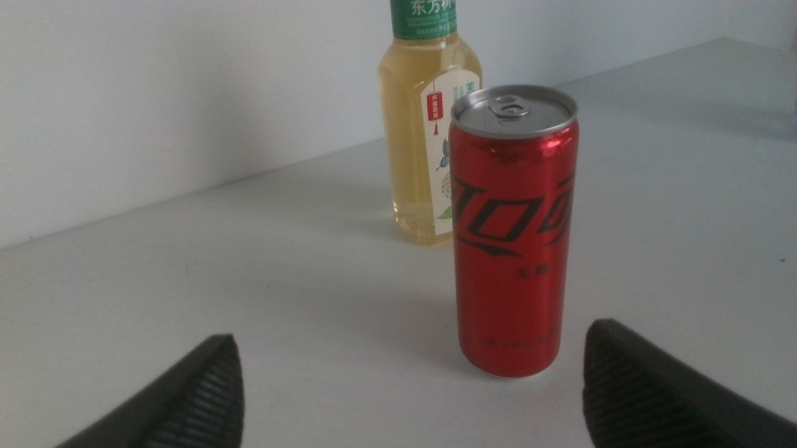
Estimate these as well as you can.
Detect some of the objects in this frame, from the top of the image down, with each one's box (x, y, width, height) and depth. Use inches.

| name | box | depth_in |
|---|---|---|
| yellow tea bottle | [379, 0, 103, 244] | 13.9 |
| red soda can | [450, 86, 129, 291] | 8.8 |

